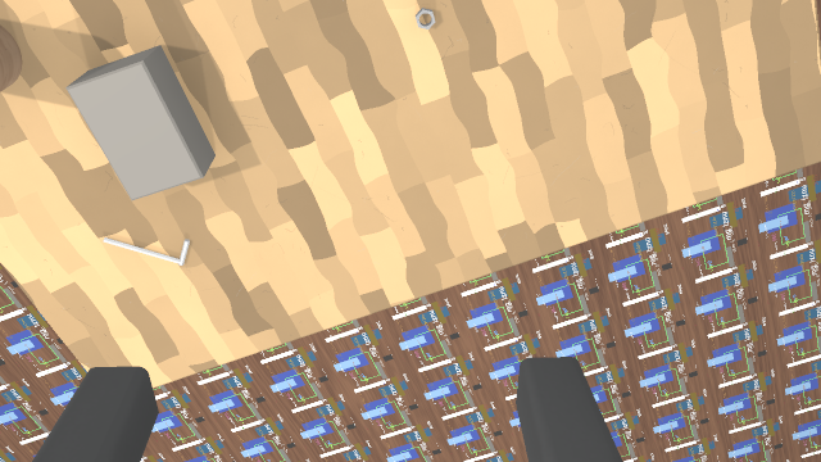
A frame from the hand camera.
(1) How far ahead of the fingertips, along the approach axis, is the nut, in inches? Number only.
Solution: 11.5
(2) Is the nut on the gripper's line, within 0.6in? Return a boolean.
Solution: false
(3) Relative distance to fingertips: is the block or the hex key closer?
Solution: block
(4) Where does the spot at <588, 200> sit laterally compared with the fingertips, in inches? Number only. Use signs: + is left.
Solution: -5.2
